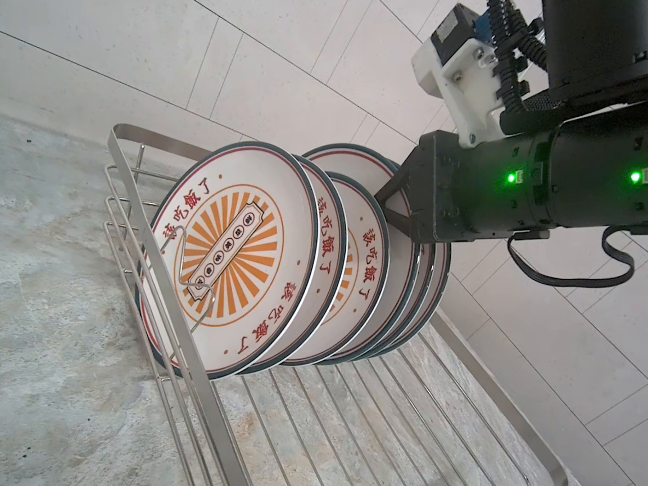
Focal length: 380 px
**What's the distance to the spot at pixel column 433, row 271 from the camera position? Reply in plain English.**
The depth is 34.5 cm.

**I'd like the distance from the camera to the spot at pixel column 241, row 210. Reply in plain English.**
Depth: 31.2 cm.

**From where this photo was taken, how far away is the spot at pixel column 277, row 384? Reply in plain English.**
Its depth is about 36.1 cm.

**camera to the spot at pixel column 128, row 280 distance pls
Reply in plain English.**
That's 35.6 cm.

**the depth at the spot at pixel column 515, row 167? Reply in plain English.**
Roughly 23.0 cm from the viewpoint.

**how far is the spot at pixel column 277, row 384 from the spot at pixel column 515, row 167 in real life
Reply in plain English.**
roughly 26.9 cm

